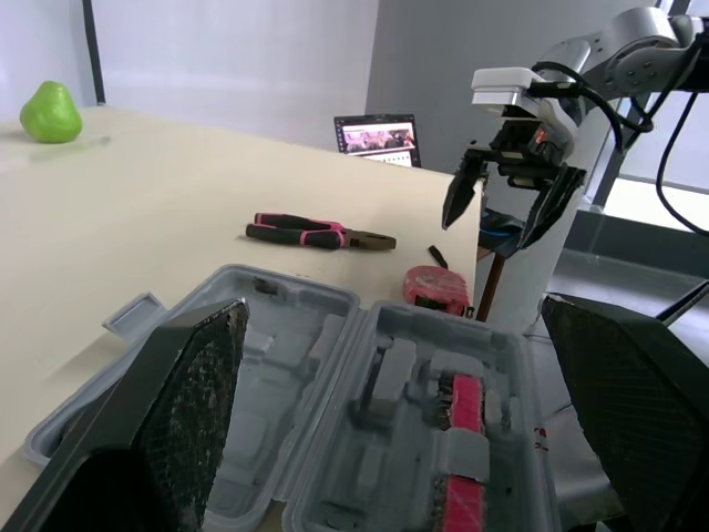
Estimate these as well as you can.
Check: the point at x=308, y=313 nearer than 10 cm to camera?
1: Yes 2: No
-> 2
Please report the distance between the lens and the point at x=418, y=493.
1: 41.5 cm 2: 20.7 cm 3: 83.4 cm
-> 2
Is the point at x=456, y=500 nearer the camera than the point at x=412, y=437, or is it the reverse?
1: the point at x=412, y=437 2: the point at x=456, y=500
-> 2
Any idea how far the point at x=58, y=359 is from the point at x=260, y=502?
1: 5.9 cm 2: 15.9 cm 3: 3.6 cm 4: 9.7 cm
-> 2
What depth would a depth sensor at the camera report for the point at x=260, y=502?
1: 86.4 cm 2: 187.6 cm 3: 39.8 cm 4: 18.3 cm
-> 4
